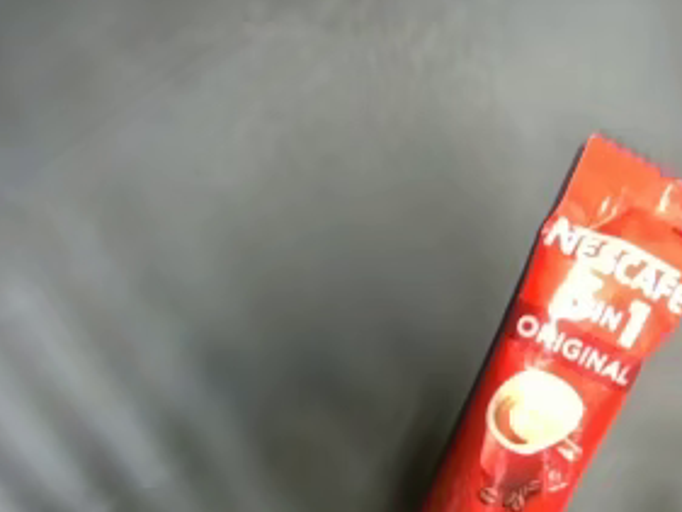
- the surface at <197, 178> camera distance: 143mm.
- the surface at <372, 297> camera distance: 149mm.
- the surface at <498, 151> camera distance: 146mm.
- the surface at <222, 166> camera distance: 143mm.
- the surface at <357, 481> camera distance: 155mm.
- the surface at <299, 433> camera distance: 152mm.
